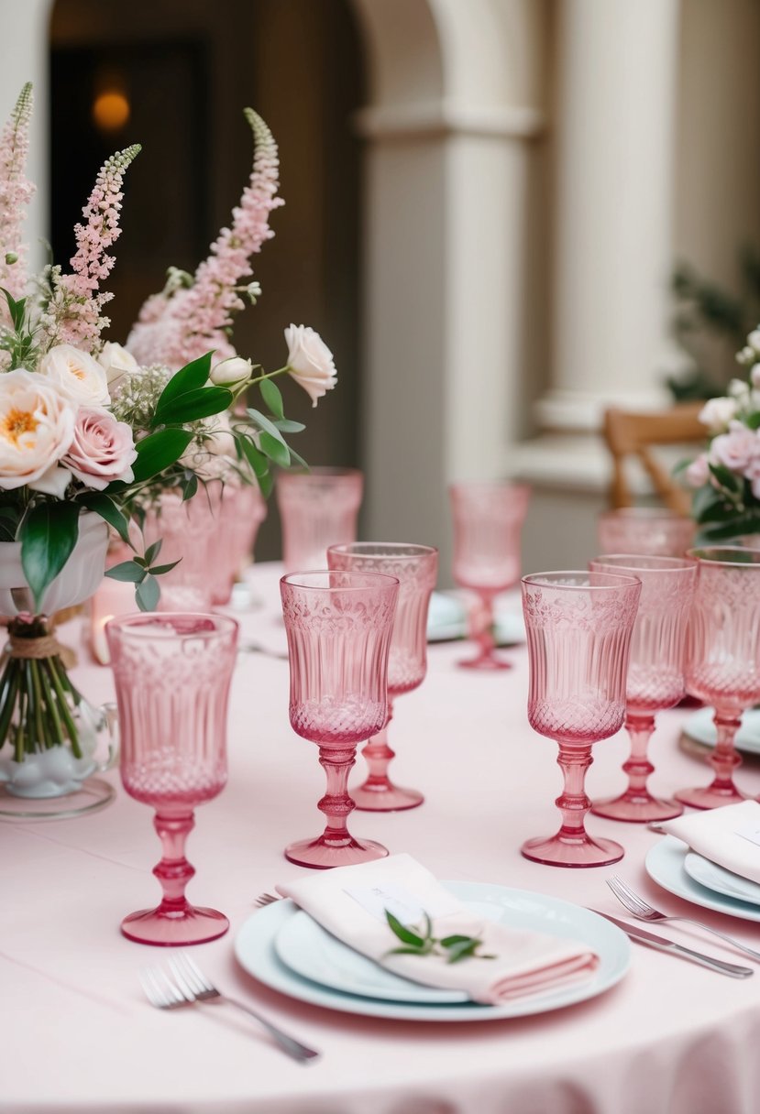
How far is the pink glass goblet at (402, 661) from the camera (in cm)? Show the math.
Endpoints: (381, 542), (381, 813)
Physical span ≈ 25.7 cm
Span in the image = 813 - 542 = 271 px
Focal length ≈ 1450 px
Depth = focal length × physical span / span in the image = 1450 × 25.7 / 271 = 137.5 cm
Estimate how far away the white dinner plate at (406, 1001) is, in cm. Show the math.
Endpoints: (234, 952), (630, 952)
Physical span ≈ 26.3 cm
Span in the image = 630 - 234 = 396 px
Depth = focal length × physical span / span in the image = 1450 × 26.3 / 396 = 96.3 cm
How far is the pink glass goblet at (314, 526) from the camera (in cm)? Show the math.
Endpoints: (319, 467), (319, 569)
Physical span ≈ 14.0 cm
Span in the image = 569 - 467 = 102 px
Depth = focal length × physical span / span in the image = 1450 × 14.0 / 102 = 199.0 cm
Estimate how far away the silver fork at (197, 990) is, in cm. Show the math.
Endpoints: (165, 961), (305, 1064)
Physical span ≈ 11.1 cm
Span in the image = √((305 - 165)² + (1064 - 961)²) = 174 px
Depth = focal length × physical span / span in the image = 1450 × 11.1 / 174 = 92.5 cm
